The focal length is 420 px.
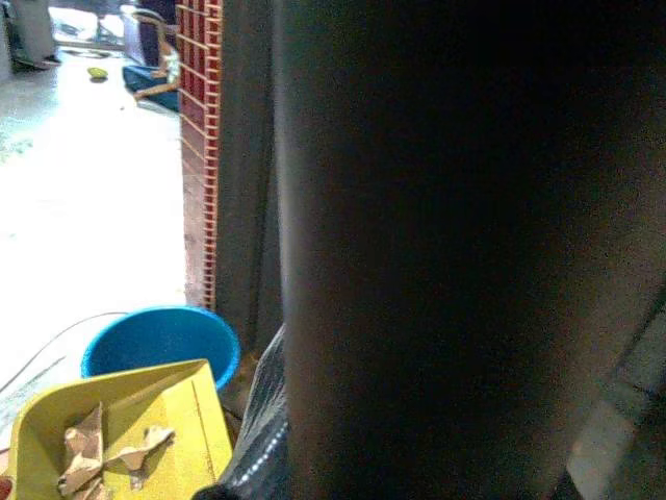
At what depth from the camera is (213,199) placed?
0.818 m

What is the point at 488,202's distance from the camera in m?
0.062

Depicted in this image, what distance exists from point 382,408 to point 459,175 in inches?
1.91

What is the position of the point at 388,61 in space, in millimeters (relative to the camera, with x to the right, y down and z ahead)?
(8, -26, 61)

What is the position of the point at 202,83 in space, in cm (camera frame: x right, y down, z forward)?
(-22.9, -27.5, 72.7)

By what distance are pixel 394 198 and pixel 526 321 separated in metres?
0.030

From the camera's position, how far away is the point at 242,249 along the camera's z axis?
2.950 feet

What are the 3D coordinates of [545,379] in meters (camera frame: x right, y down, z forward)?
(0.038, 0.025, 0.077)

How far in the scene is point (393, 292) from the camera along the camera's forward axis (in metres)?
0.071

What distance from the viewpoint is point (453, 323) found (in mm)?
70

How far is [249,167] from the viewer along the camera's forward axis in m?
0.799

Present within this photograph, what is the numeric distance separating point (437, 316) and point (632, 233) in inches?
1.23

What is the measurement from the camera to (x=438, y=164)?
62mm

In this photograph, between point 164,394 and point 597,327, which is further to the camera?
point 164,394

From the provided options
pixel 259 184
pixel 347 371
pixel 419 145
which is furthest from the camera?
pixel 259 184

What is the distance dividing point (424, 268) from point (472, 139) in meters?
0.021

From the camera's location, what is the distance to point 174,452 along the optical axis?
0.635 meters

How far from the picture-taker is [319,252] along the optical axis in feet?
0.246

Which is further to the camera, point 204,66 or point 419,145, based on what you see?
point 204,66

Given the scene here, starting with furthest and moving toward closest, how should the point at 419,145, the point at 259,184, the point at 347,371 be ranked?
the point at 259,184 > the point at 347,371 > the point at 419,145

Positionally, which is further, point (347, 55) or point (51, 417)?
point (51, 417)

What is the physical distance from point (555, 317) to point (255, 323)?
101.3cm
